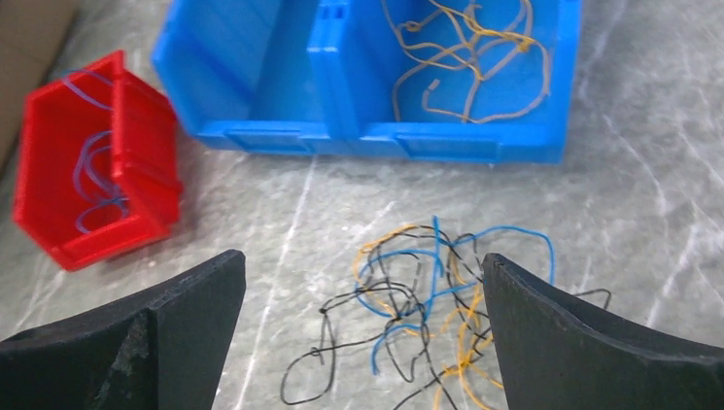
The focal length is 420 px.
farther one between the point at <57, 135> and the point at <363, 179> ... The point at <57, 135>.
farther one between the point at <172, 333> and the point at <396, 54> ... The point at <396, 54>.
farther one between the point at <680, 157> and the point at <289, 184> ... The point at <289, 184>.
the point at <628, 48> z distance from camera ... 32 cm.
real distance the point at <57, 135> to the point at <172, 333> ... 44 cm.
